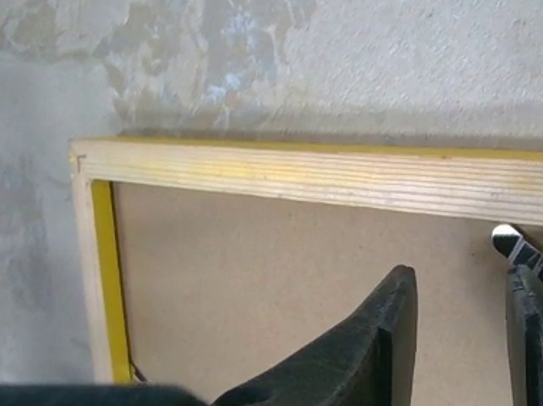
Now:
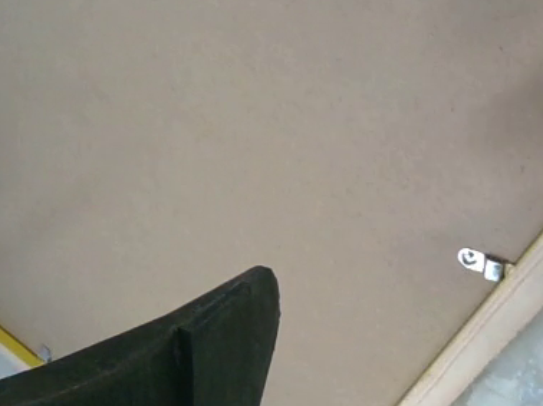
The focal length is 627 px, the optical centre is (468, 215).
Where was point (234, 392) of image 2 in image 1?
on the gripper
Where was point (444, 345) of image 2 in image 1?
out of view
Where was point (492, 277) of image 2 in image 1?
out of view
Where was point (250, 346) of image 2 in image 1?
on the gripper
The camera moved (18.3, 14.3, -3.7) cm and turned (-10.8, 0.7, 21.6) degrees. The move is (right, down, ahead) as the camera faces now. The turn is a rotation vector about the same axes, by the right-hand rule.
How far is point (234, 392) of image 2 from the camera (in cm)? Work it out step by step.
In image 1: it moves with the camera, so can't triangulate
Estimated depth ≈ 12.1 cm
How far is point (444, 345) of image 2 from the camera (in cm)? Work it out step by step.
In image 1: out of view, so can't triangulate
Estimated depth ≈ 24.6 cm
